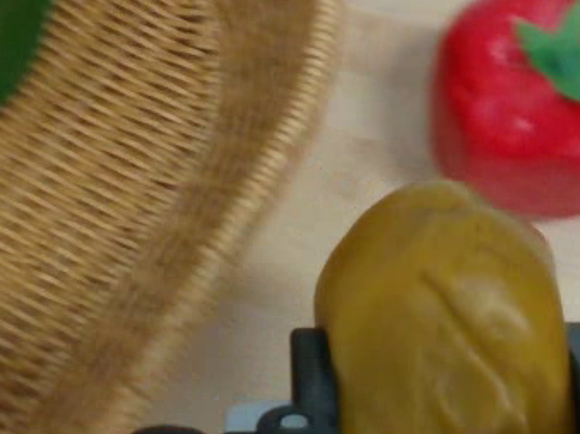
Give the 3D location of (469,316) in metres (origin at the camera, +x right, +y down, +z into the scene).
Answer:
(0.029, 0.016, 0.168)

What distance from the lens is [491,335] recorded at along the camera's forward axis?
0.167m

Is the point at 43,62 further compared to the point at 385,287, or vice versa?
the point at 43,62

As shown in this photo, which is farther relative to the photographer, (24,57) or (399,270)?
(24,57)

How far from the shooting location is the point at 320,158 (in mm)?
371

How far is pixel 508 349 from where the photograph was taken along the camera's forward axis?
0.166 meters

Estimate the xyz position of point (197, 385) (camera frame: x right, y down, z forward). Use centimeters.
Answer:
(-3.1, 5.7, 34.7)

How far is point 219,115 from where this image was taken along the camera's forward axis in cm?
37.2

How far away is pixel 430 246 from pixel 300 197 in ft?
0.620

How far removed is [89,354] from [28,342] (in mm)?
24

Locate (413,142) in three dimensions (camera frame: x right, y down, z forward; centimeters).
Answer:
(4.4, -2.7, 37.1)

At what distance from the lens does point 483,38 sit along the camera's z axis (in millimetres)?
318

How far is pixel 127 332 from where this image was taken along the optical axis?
33.5cm

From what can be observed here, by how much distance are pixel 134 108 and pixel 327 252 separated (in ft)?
0.297

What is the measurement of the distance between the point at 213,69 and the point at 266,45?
32mm

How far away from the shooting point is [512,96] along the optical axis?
0.313 metres

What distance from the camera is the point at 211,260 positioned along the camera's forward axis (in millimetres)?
284

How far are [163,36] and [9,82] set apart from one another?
2.30 inches

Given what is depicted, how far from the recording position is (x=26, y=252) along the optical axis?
0.364m

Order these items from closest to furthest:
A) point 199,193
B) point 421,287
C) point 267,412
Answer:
1. point 267,412
2. point 421,287
3. point 199,193

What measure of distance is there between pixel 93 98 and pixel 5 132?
3.4 cm

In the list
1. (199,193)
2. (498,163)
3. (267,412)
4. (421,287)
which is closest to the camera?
(267,412)

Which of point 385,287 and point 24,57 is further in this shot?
point 24,57
